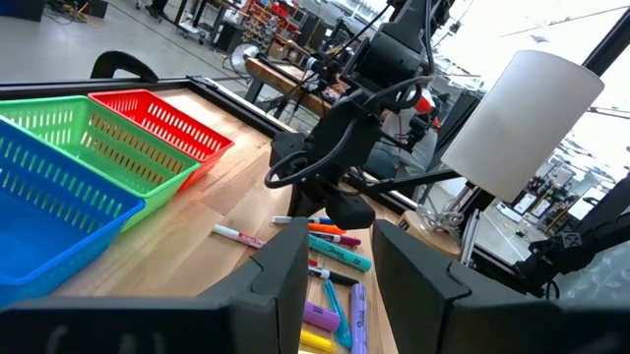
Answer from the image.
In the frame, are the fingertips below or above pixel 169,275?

above

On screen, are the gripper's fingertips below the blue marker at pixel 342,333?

no

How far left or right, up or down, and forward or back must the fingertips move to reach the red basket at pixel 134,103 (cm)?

26.8 left, 0.4 up and 35.6 forward

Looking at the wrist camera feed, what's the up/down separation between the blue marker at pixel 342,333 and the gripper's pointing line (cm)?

20.6 down

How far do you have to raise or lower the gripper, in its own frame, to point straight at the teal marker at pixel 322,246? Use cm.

18.5 down

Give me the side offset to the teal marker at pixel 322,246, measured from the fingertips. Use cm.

0.4 left

